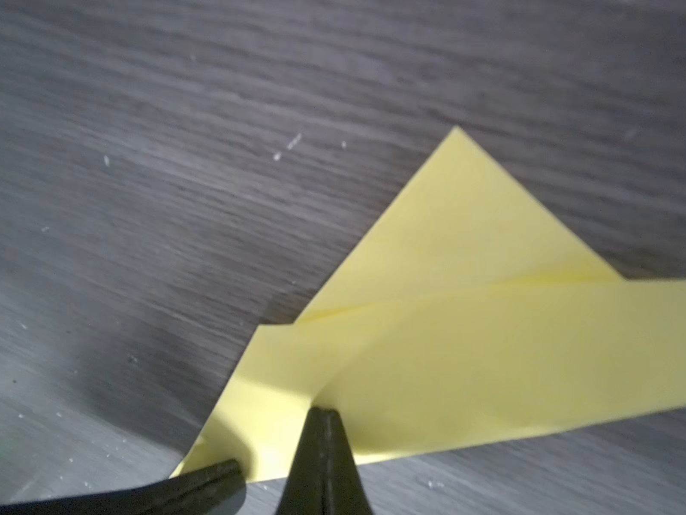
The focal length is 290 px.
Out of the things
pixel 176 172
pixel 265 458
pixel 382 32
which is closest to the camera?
pixel 382 32

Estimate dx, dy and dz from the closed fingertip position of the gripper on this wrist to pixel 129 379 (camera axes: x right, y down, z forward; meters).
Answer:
(-0.081, -0.005, 0.019)

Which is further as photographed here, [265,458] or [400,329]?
[265,458]

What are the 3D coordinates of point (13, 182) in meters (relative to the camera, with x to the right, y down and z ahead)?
(-0.111, -0.024, 0.093)

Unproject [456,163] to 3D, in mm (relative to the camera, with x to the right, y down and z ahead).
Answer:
(24, -19, 62)

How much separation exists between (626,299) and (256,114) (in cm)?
8.9

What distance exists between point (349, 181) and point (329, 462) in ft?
0.214

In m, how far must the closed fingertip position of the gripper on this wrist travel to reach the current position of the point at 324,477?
0.025

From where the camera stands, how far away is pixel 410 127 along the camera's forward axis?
0.062 metres

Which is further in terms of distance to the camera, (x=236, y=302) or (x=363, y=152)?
(x=236, y=302)

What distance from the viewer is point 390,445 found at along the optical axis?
90 mm

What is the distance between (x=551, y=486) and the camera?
0.083m

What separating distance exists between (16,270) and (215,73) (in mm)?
115

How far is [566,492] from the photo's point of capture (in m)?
0.083

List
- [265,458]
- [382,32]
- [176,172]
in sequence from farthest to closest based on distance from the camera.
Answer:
[265,458], [176,172], [382,32]

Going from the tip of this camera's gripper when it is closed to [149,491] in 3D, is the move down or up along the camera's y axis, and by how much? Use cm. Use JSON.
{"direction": "down", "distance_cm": 2.0}

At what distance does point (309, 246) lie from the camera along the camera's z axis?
76 mm

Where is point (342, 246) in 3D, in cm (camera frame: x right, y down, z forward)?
(0.0, -0.3, 7.4)

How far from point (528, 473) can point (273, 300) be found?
0.086 m

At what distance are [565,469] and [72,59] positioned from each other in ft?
0.549

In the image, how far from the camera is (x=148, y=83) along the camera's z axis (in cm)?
7.1

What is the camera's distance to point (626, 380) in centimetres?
6.8

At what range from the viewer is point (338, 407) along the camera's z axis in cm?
8.9

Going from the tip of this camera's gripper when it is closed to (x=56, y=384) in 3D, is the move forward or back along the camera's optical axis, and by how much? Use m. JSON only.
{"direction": "forward", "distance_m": 0.034}

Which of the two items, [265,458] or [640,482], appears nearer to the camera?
[640,482]

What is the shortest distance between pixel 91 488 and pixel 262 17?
0.229 meters

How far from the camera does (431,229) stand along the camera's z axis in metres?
0.067
